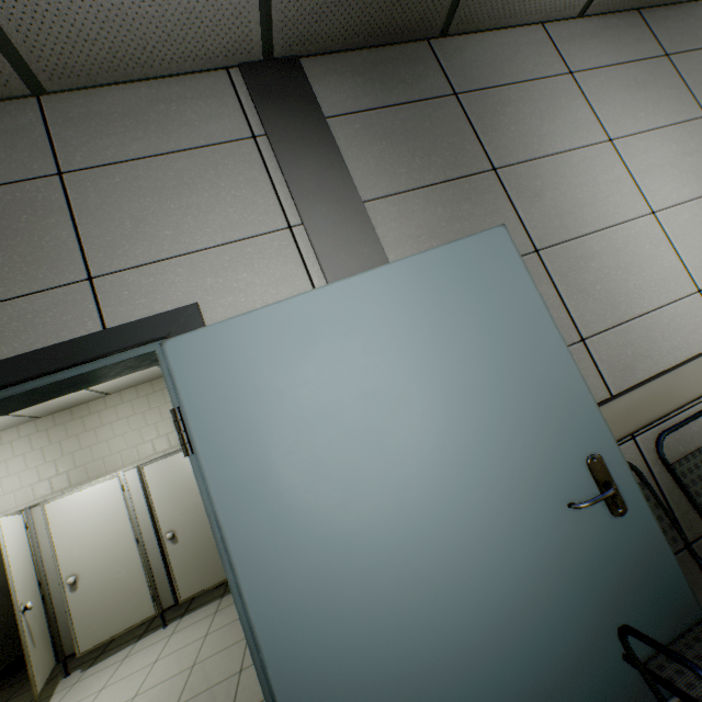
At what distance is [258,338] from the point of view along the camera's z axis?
4.25 feet

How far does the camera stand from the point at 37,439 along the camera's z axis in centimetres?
552

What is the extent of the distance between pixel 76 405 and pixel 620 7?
25.1ft

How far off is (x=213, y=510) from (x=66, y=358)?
30.1 inches

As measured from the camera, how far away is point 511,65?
2.03m

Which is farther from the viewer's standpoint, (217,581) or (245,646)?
(217,581)

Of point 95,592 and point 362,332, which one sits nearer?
point 362,332

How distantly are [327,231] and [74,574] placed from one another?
5.16 meters

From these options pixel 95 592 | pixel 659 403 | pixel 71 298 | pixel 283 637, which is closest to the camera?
pixel 283 637

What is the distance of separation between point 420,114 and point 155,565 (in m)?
5.45

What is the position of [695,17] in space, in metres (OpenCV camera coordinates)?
(2.40, -2.32, 2.44)

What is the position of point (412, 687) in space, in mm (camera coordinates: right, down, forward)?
(197, 1068, 1115)

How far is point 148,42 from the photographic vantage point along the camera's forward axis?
1464mm

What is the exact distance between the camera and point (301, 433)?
1.24 meters

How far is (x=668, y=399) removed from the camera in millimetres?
1625

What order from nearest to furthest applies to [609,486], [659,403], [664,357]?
1. [609,486]
2. [659,403]
3. [664,357]

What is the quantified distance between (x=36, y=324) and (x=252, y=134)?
1202 millimetres

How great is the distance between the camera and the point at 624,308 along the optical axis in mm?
1760

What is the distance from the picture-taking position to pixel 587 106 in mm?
2051

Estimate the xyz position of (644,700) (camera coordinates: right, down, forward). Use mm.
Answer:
(972, 1158, 1163)

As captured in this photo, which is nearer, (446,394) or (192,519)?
(446,394)

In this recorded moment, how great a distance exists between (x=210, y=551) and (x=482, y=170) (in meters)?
5.08

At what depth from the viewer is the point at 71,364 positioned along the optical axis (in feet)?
4.16
